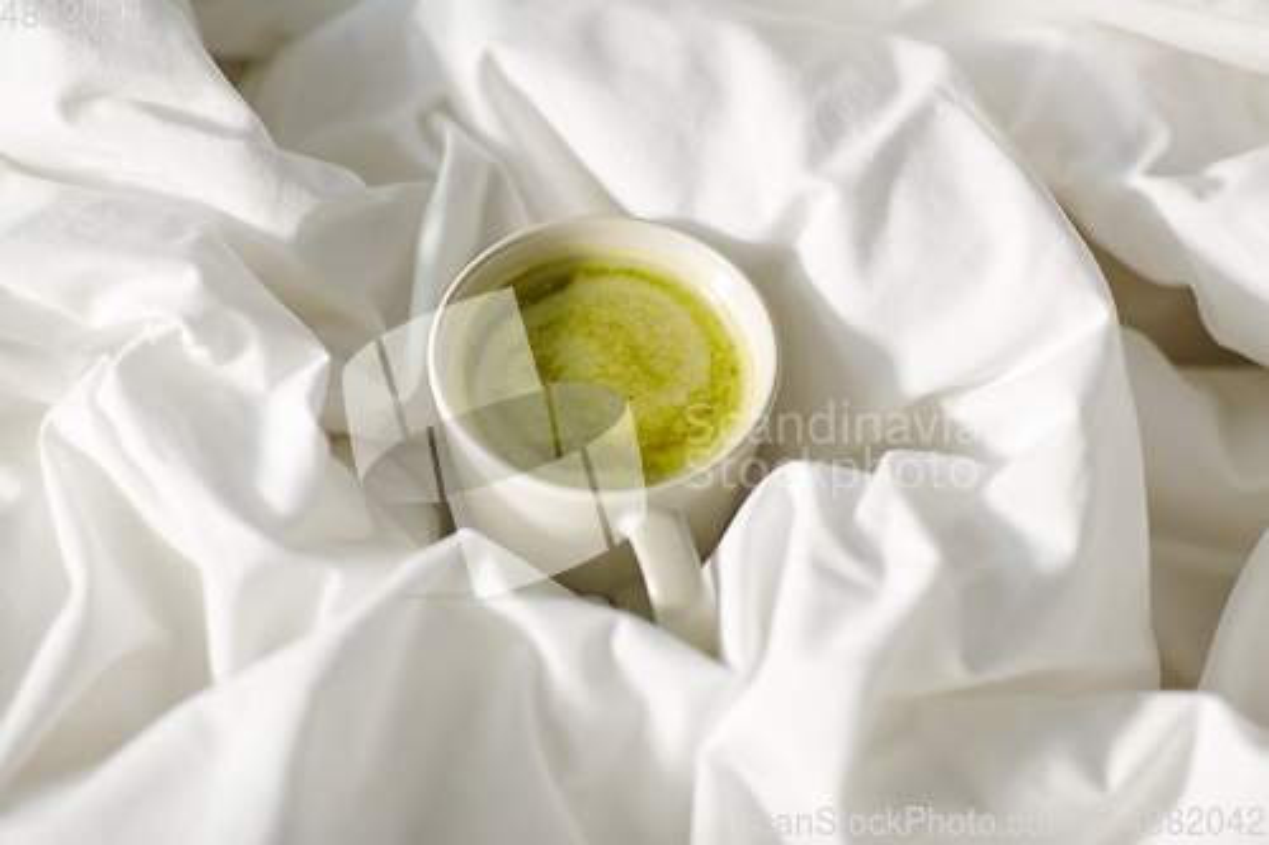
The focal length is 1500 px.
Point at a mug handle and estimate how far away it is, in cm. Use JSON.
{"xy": [676, 579], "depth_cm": 33.9}
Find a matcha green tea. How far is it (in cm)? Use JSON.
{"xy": [638, 353], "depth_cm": 39.2}
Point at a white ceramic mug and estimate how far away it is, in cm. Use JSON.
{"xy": [605, 508], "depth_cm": 34.7}
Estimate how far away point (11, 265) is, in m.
0.363
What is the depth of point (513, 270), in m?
0.389
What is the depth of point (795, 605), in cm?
33.2
